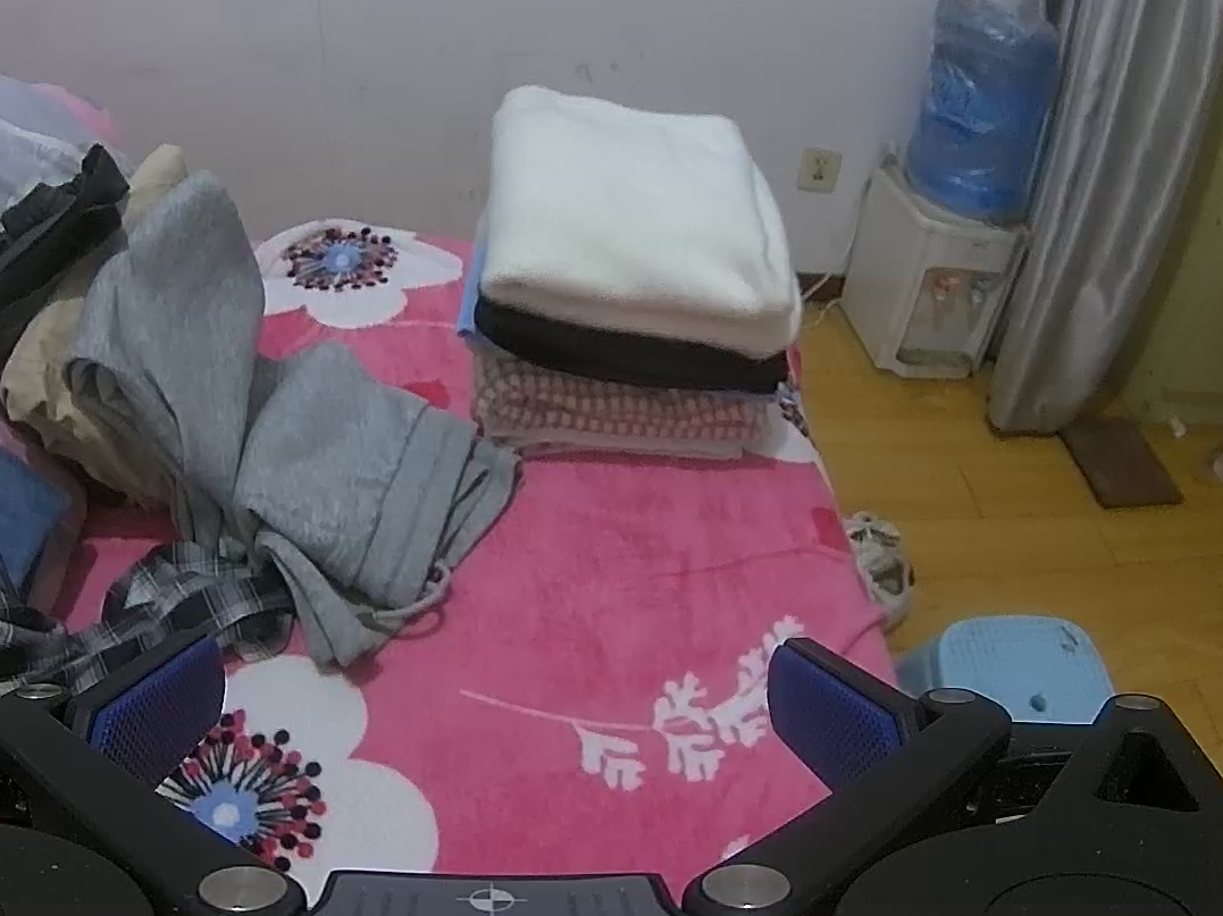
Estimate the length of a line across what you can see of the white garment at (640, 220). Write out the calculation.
Real span: about 22.4 cm
Opposite edges: (489, 196), (786, 245)
Span in pixels = sqrt((786 - 489)^2 + (245 - 196)^2) = 301 px
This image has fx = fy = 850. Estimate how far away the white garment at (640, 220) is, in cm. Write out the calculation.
Distance = focal length * real span / span in pixels = 850 * 22.4 / 301 = 63.3 cm
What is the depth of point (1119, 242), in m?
1.168
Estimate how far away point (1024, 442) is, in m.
1.485
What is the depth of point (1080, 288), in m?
1.275
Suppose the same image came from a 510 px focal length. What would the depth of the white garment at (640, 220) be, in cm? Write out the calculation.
Distance = focal length * real span / span in pixels = 510 * 22.4 / 301 = 38.0 cm
